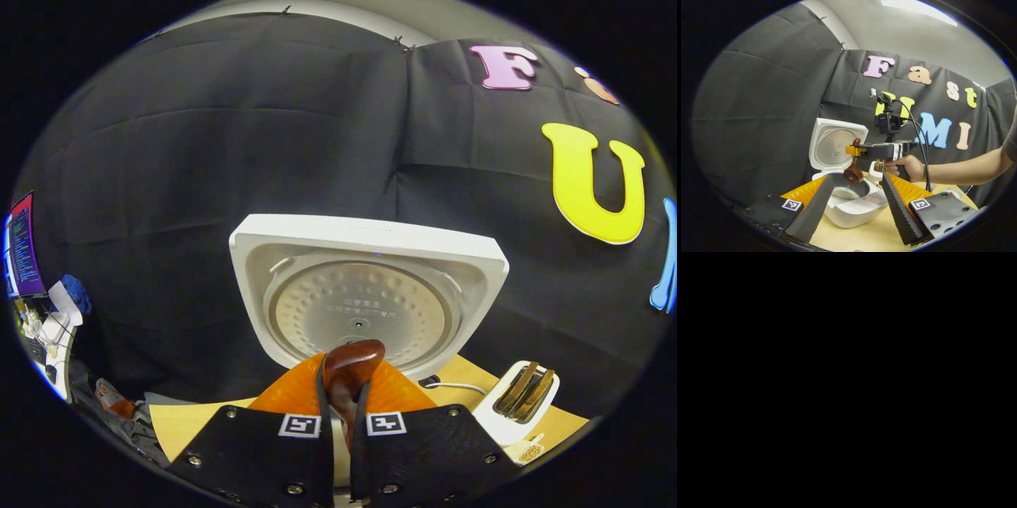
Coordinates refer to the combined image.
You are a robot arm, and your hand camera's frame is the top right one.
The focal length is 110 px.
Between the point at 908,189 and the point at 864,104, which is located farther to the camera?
the point at 864,104

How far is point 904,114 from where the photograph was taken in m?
0.931

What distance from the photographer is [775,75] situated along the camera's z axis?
1.769ft

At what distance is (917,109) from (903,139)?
350 millimetres

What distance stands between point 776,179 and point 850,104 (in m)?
1.022

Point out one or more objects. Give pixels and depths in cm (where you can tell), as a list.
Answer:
- rice cooker (849, 200)
- wooden table (869, 235)
- wooden spoon (853, 172)
- white toaster (875, 169): 63.3 cm

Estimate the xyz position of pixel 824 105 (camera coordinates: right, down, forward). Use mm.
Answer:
(-249, -232, 1100)

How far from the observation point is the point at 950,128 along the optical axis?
2.533 ft

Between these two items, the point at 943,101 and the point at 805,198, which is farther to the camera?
the point at 943,101

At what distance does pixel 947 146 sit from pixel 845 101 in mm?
1157

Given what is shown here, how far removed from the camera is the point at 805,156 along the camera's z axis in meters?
1.004

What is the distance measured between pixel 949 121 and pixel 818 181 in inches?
48.59

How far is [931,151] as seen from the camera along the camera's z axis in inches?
32.19

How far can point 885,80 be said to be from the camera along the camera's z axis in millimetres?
993

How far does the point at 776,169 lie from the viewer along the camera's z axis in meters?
0.689

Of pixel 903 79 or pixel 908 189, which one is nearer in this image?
pixel 908 189

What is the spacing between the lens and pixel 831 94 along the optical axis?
1.083 m

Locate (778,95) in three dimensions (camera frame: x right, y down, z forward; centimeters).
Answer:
(-47.8, -23.4, 62.8)
